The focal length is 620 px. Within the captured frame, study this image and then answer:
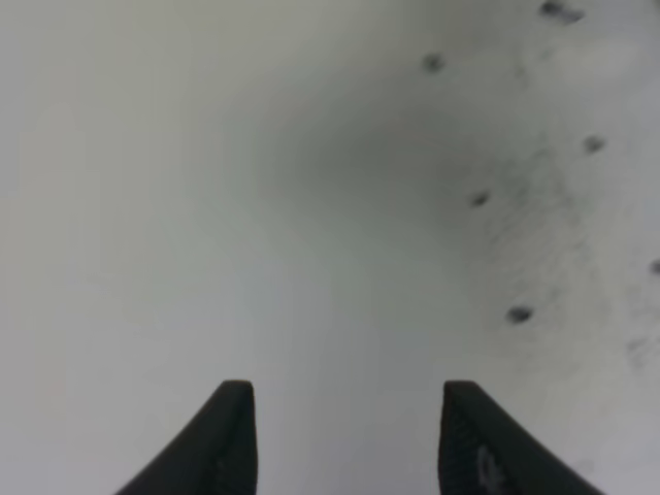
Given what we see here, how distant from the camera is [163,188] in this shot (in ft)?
1.163

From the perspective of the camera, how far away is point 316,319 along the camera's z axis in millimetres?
327

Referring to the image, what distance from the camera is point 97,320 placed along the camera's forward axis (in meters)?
0.352

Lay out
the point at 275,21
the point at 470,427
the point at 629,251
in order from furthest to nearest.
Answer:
the point at 275,21 → the point at 629,251 → the point at 470,427

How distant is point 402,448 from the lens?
0.310 metres

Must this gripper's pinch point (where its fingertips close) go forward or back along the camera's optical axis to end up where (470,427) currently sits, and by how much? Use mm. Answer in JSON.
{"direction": "back", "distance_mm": 22}

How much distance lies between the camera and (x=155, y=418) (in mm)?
337

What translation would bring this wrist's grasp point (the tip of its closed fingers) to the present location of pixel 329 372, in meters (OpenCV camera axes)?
(-0.007, 0.032, 0.198)

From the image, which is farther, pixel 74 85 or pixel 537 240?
pixel 74 85

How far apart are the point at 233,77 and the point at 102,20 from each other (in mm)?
94

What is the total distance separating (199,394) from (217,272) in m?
0.065

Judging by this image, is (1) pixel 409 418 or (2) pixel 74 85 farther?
(2) pixel 74 85

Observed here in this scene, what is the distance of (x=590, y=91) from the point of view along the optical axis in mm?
314

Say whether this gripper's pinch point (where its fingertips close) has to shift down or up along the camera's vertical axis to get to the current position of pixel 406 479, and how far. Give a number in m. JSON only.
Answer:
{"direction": "down", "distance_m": 0.081}

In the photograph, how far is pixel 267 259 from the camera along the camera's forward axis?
33.7cm

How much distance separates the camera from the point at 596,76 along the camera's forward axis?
31.5 centimetres

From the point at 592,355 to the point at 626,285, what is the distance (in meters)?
0.037

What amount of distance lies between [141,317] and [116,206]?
0.066 meters

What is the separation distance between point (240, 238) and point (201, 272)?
29 millimetres

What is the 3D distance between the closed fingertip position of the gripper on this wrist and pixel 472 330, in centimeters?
19.8

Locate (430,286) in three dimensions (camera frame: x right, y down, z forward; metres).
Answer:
(0.048, 0.017, 0.318)

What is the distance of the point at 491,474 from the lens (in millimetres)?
93

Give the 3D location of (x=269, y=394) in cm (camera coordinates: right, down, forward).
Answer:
(-3.5, 7.4, 32.7)

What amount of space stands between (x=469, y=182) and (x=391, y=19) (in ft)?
0.328

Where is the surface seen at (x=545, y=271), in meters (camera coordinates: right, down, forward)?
(0.102, 0.010, 0.308)

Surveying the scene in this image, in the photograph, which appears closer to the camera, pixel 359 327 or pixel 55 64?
pixel 359 327

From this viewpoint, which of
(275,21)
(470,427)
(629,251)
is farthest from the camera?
(275,21)
